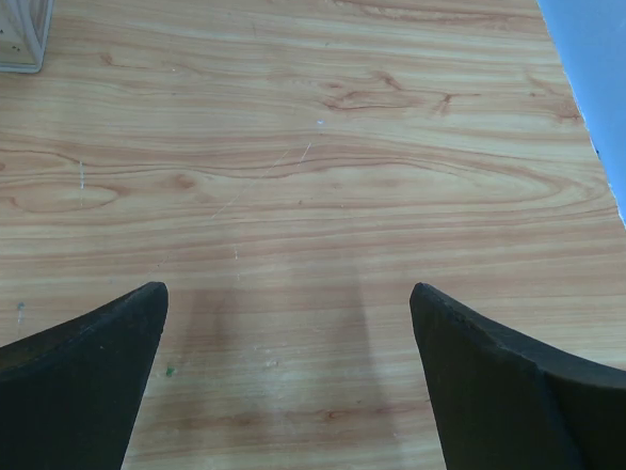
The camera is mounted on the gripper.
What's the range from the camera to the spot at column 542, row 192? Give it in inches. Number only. 9.9
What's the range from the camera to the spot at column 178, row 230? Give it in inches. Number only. 7.6
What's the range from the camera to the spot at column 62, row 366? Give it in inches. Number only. 3.4
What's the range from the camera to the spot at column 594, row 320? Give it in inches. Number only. 8.9
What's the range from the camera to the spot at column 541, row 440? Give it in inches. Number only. 2.8
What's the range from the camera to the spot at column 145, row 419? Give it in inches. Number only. 6.3
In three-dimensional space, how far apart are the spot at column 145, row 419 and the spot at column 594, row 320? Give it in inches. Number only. 9.0
